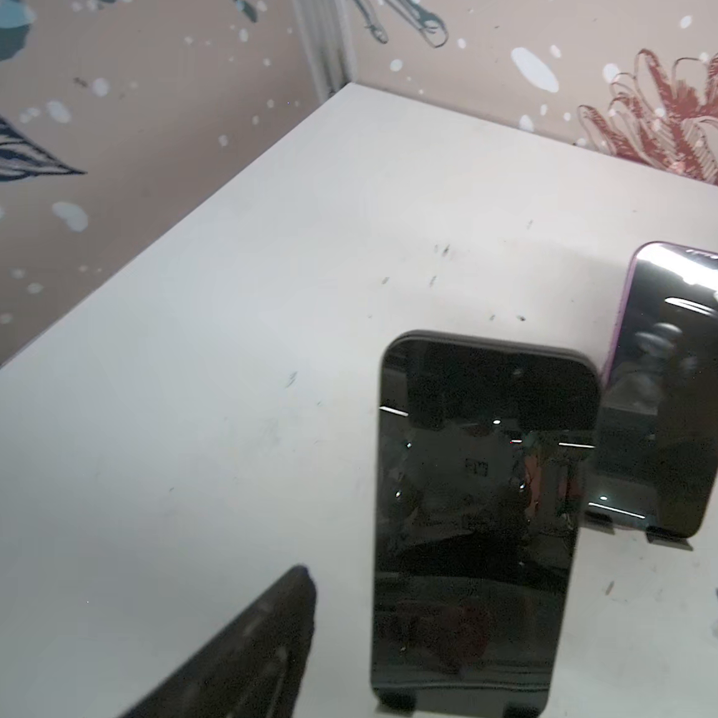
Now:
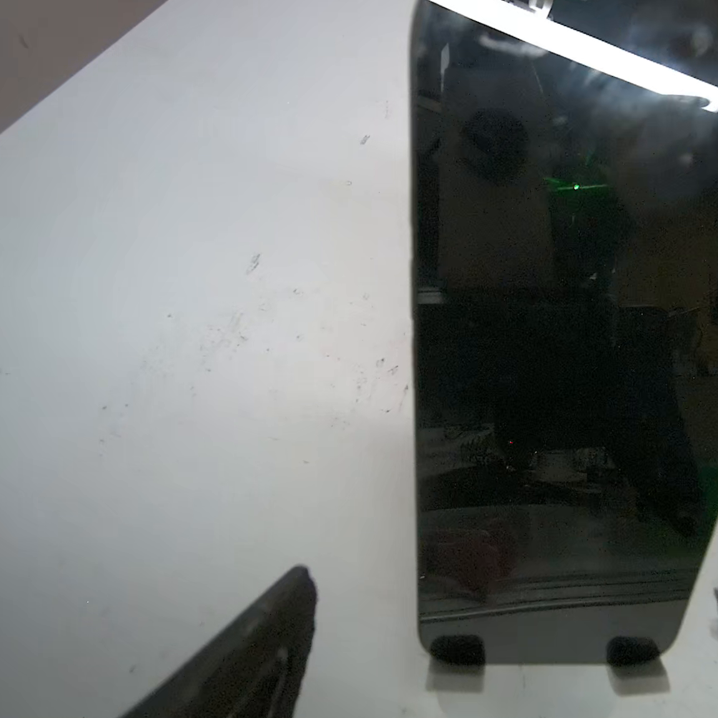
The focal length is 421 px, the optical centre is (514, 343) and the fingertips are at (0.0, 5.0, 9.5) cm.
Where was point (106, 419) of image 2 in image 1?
[170, 499]
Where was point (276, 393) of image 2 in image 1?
[295, 484]
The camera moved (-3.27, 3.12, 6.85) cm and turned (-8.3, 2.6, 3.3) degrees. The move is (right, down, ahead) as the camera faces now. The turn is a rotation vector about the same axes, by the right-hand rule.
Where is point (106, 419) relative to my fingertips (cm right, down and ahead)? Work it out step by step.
Match in image 1: (170, 499)
Lens distortion: small
With the camera's turn undone = (170, 499) rotated by (8.3, -2.6, -3.3) degrees = (162, 457)
Parallax in x = 162 - 106 = 56 px
Pixels from centre = 162 - 514 = -352 px
Depth = (focal length × move right - pixels from centre × move ahead) / parallax = (421 × (-3.27) - (-352) × 6.85) / 56 = (-1376.67 - (-2411.2)) / 56 = 1034.53 / 56 = 18.5 cm
Right of the camera ≈ -18.0 cm
Down from the camera ≈ 3.1 cm
Offset = (right, down, depth) - fingertips = (-18.0, 3.1, 18.5) - (0.0, 5.0, 9.5) = (-18.0, -1.9, 9.0) cm
Would closing now pinch that exact spot? no
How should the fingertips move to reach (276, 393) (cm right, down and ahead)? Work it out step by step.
Match in image 1: (295, 484)
Lens distortion: small, but non-square pixels can throw off triangulation
Estimated depth ≈ 20.0 cm
Right of the camera ≈ -11.3 cm
Down from the camera ≈ 2.2 cm
Offset = (right, down, depth) - fingertips = (-11.3, 2.2, 20.0) - (0.0, 5.0, 9.5) = (-11.3, -2.8, 10.5) cm
Would closing now pinch that exact spot? no
